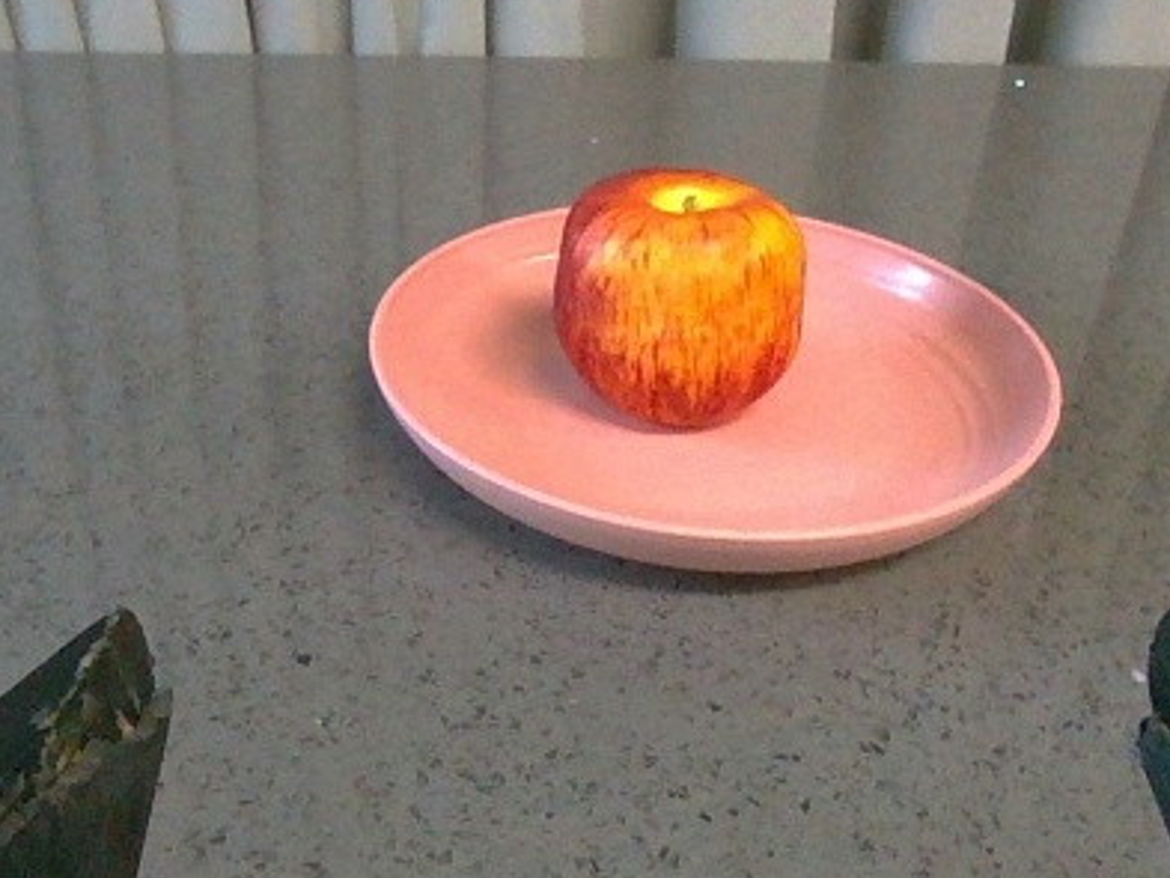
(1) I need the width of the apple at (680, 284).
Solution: 6.7 centimetres
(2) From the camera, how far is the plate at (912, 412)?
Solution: 34.6 centimetres
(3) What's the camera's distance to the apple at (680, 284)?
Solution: 30.4 centimetres
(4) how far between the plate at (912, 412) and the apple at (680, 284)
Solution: 9.1 centimetres
